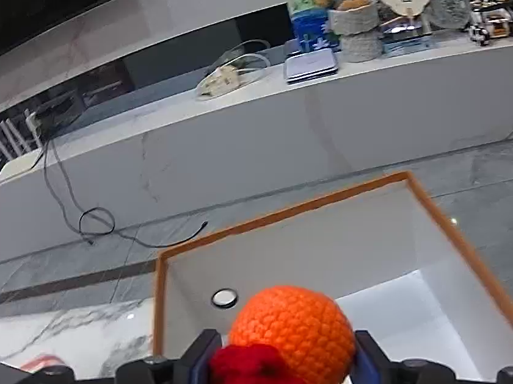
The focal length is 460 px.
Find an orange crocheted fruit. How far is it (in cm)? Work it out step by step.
Pixel: (299, 321)
Edges: (249, 300), (349, 366)
Size in pixels = sqrt((349 - 249)^2 + (366 - 300)^2) = 120 px
Real size: about 3.3 cm
Depth = focal length * real size / size in pixels = 460 * 3.3 / 120 = 12.7 cm
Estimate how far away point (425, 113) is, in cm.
123.1
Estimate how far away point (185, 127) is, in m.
1.259
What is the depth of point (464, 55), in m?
1.122
